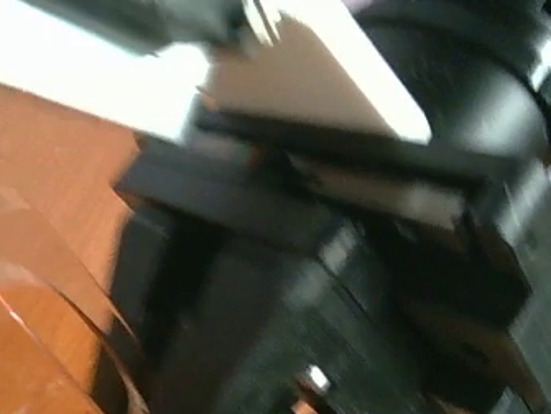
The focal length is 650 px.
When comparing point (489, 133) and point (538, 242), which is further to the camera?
point (489, 133)

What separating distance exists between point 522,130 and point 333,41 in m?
0.06

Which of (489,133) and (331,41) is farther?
(489,133)

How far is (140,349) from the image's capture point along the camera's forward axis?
12.0cm

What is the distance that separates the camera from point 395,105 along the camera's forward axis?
0.11 meters

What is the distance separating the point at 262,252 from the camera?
0.11 m

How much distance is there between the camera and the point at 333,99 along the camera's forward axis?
0.369 ft

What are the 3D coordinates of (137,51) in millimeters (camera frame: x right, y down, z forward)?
(-18, -20, 83)

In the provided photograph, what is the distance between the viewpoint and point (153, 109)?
0.09 m

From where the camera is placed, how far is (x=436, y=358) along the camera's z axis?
131 mm

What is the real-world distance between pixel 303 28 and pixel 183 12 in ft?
0.07

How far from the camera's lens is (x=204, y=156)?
0.14m

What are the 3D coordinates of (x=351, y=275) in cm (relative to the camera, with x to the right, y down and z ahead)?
(1.2, 1.1, 10.7)

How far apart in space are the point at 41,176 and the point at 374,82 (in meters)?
0.44

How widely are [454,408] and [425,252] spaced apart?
0.120 feet

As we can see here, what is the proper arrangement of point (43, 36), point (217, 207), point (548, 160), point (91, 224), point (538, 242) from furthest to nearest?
1. point (91, 224)
2. point (548, 160)
3. point (217, 207)
4. point (538, 242)
5. point (43, 36)

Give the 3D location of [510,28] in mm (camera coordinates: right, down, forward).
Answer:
(48, -36, 135)

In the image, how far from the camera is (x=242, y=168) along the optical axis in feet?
0.41

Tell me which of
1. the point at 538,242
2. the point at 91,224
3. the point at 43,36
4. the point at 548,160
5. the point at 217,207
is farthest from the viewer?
the point at 91,224

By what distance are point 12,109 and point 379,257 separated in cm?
49.9

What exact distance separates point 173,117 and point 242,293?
0.03m

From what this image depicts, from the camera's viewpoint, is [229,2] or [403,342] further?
[403,342]

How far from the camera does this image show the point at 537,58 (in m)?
0.14
